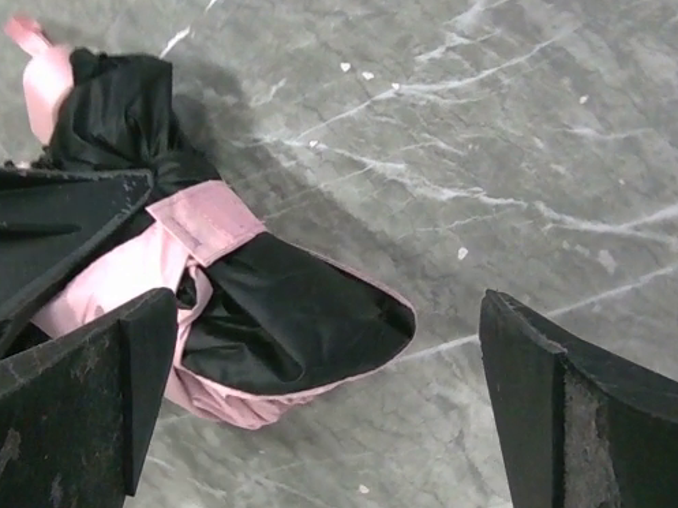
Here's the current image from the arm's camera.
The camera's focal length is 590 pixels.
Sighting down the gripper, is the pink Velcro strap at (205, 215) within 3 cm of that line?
No.
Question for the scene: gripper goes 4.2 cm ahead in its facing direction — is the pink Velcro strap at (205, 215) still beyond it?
Yes.
